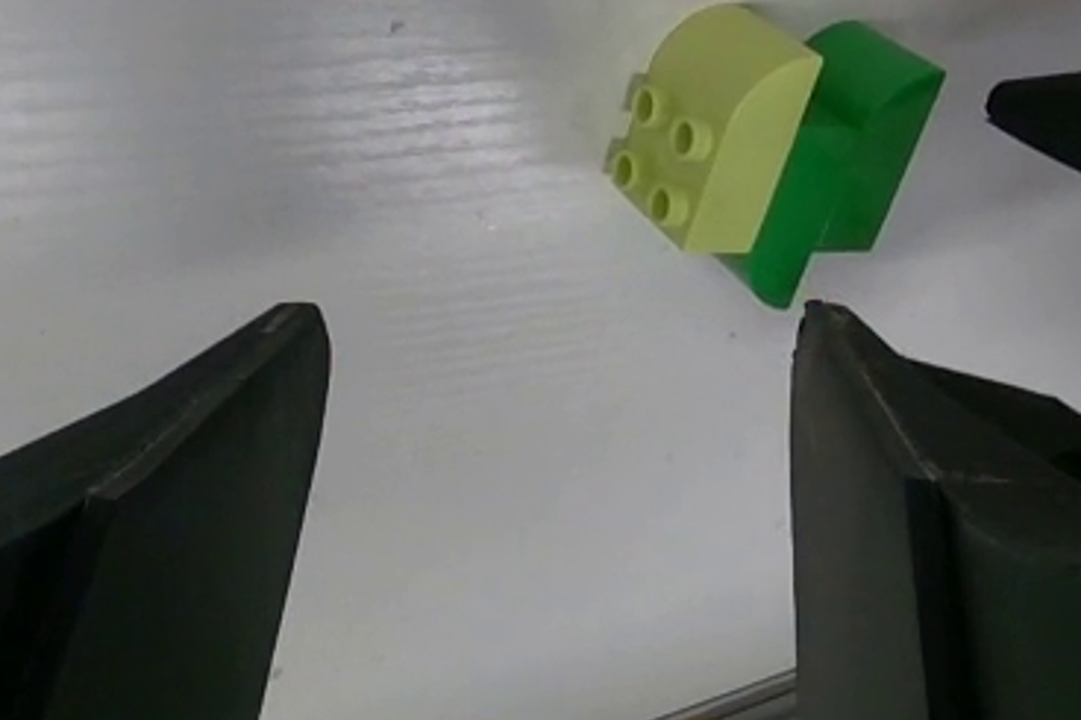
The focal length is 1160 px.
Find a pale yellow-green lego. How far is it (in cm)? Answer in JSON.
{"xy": [718, 107], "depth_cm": 23.8}
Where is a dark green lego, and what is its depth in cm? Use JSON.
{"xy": [873, 95], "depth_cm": 25.4}
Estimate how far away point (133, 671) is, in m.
0.095
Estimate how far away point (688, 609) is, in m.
0.379
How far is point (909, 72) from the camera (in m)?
0.257
